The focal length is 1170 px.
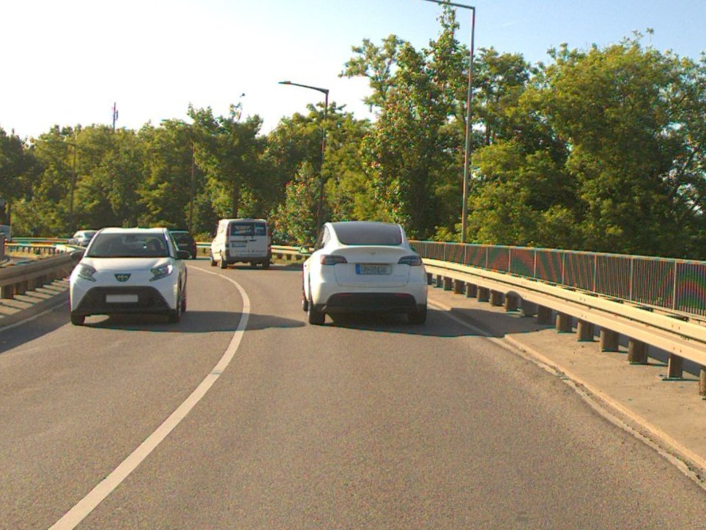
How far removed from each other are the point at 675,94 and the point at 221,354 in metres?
29.8

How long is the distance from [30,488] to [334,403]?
3902mm

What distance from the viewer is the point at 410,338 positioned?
1688cm

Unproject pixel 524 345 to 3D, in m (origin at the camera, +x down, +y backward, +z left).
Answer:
(1.02, -15.59, -2.29)

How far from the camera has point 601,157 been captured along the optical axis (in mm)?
38152

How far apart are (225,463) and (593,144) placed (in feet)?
105

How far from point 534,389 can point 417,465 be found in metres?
3.95

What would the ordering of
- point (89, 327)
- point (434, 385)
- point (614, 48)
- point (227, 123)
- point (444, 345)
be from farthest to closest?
point (227, 123) > point (614, 48) > point (89, 327) > point (444, 345) > point (434, 385)

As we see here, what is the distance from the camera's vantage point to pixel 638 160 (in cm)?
3778

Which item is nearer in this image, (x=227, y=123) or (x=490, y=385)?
(x=490, y=385)

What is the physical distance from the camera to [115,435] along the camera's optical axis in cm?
898

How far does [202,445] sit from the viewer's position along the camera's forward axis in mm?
8472

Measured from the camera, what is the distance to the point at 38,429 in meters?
9.37

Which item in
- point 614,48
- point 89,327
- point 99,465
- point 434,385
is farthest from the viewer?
point 614,48

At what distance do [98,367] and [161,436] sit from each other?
486cm

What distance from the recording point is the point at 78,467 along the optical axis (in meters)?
7.88

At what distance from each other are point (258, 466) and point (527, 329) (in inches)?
396

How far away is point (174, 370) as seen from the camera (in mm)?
13046

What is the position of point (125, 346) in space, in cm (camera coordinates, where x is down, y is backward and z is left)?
(103, -1600, 300)

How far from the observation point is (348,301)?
59.3ft

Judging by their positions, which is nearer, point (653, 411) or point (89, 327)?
point (653, 411)

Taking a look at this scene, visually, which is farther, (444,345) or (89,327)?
(89,327)

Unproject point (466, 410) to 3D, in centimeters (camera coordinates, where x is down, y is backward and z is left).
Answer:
(120, -1016, -99)
